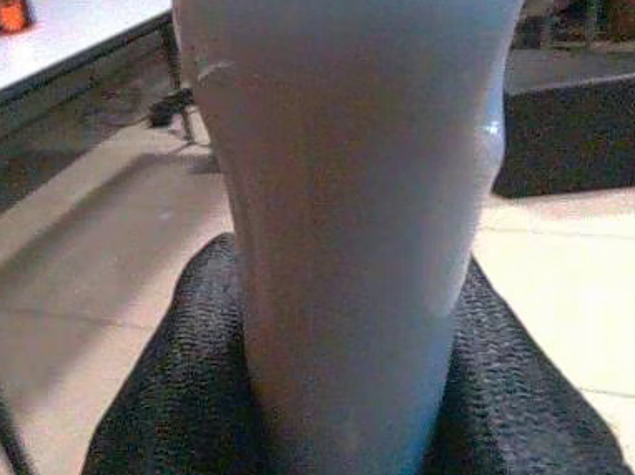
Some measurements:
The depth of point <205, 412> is 0.06m.
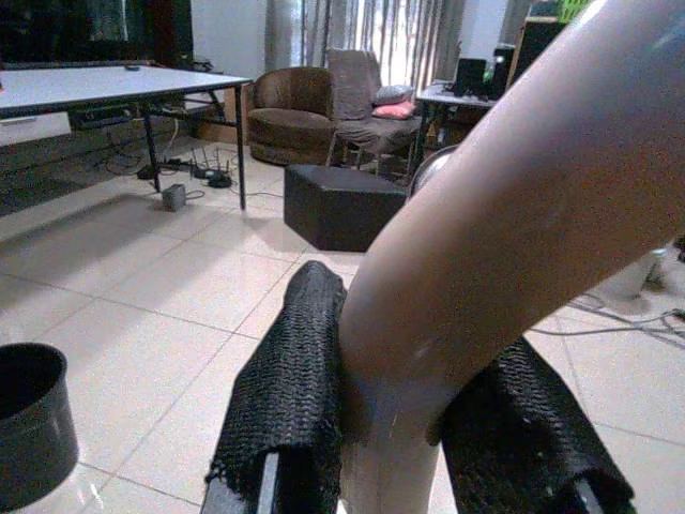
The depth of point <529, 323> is 0.06m.
